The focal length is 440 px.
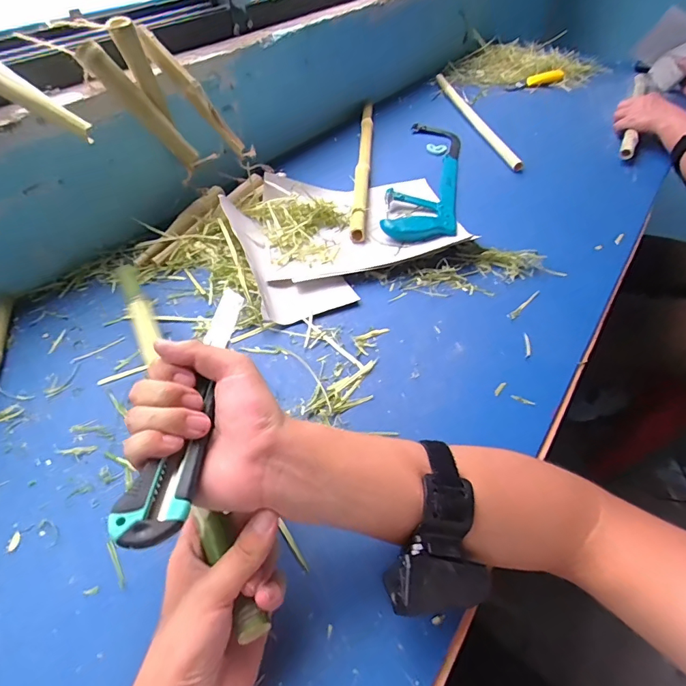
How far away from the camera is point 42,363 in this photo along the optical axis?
18.96 inches

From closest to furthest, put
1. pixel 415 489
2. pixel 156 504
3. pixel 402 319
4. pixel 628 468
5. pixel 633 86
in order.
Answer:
pixel 156 504
pixel 415 489
pixel 402 319
pixel 633 86
pixel 628 468

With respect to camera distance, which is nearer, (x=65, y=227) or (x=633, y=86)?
(x=65, y=227)

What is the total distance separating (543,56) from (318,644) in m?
1.355

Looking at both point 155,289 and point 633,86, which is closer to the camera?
point 155,289

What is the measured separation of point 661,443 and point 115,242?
4.714 feet

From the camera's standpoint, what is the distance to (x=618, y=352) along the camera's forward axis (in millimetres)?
1144

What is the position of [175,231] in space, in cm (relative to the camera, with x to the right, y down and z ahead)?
(-23.5, -15.7, 61.9)

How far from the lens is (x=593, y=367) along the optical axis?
1239 millimetres

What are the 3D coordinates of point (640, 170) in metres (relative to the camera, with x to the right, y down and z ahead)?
(0.535, -0.310, 0.792)

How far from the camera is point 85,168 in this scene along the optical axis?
54.9 centimetres

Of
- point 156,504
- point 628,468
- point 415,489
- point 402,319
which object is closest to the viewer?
point 156,504

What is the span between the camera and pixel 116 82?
1.694 feet

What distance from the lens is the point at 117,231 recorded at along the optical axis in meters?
0.613

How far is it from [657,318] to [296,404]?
97.4 centimetres

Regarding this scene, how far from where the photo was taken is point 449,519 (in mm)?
292

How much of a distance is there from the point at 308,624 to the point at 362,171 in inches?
25.29

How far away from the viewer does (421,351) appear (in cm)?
50.0

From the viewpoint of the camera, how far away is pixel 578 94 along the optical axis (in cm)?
103.1

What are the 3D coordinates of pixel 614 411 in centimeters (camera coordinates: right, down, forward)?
(78.4, 19.8, 127.1)

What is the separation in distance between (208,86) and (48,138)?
243 mm

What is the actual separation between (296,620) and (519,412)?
283mm

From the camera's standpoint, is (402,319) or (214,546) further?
(402,319)
